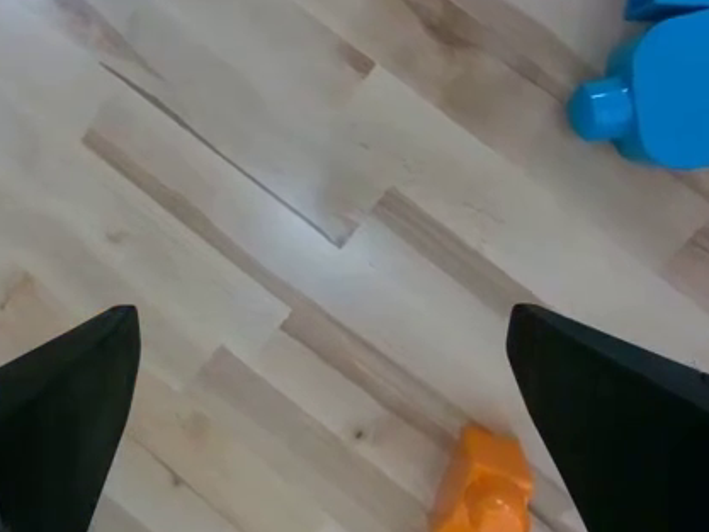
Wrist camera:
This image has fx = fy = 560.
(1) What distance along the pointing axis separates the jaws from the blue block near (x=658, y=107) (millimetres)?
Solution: 140
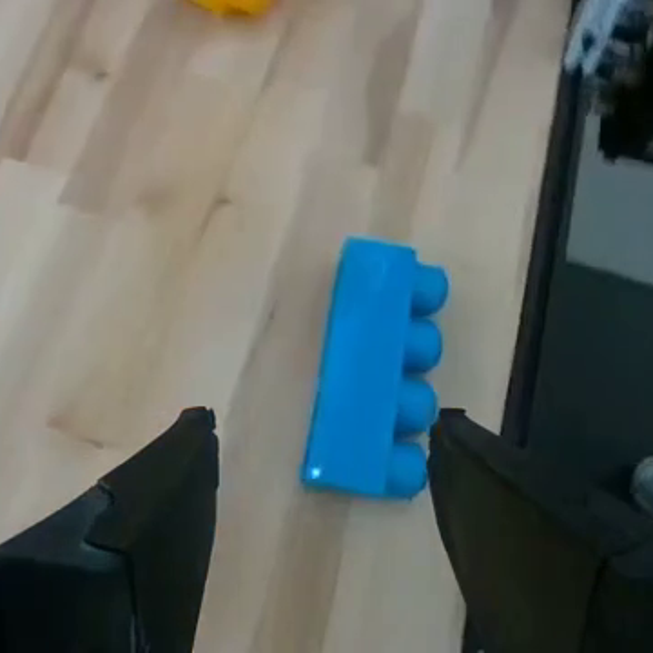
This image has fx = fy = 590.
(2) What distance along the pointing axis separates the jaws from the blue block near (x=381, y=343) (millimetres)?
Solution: 177
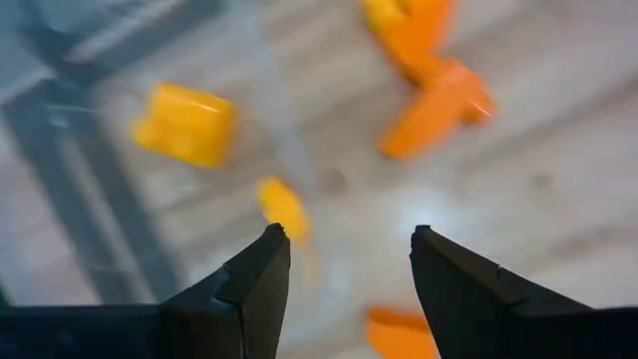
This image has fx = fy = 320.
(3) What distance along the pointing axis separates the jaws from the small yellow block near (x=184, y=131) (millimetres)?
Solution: 172
